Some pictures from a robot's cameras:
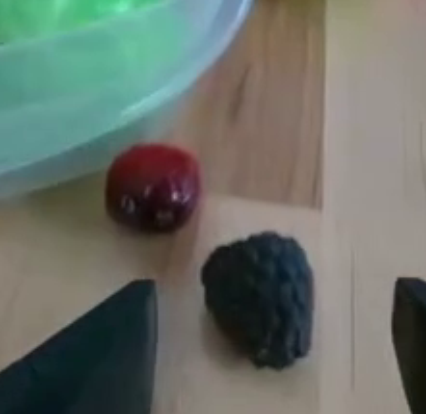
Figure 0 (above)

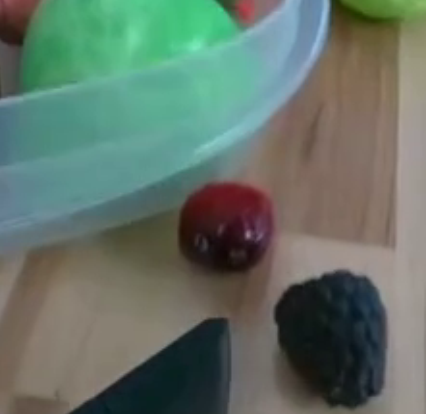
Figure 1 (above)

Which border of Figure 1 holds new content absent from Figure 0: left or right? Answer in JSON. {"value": "left"}
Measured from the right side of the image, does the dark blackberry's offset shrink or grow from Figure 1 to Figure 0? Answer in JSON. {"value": "grow"}
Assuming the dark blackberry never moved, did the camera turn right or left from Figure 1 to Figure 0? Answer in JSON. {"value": "right"}
